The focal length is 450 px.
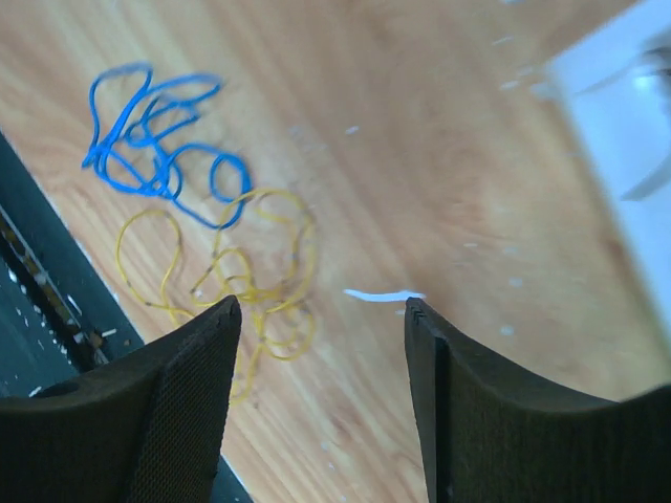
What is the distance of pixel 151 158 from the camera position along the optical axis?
0.680 feet

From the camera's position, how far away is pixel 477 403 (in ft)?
0.23

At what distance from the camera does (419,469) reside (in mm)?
206

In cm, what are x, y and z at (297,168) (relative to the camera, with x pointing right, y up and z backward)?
(-1.7, 3.7, -19.8)

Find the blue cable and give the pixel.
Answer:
(158, 135)

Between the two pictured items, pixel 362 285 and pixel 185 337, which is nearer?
pixel 185 337

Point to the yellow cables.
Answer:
(252, 283)

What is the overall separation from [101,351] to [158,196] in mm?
93

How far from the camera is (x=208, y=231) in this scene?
20.8 centimetres

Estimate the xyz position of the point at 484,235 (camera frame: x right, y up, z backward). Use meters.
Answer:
(0.063, 0.007, -0.190)

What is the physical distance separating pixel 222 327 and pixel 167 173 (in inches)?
4.39

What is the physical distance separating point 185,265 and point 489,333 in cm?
14.1

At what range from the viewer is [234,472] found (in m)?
0.22

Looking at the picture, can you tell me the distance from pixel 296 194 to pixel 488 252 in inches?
3.40

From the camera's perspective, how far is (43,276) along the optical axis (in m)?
0.23

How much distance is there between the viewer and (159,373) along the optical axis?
8.4cm

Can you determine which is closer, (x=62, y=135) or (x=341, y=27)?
(x=341, y=27)

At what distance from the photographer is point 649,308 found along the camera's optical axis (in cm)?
18.3
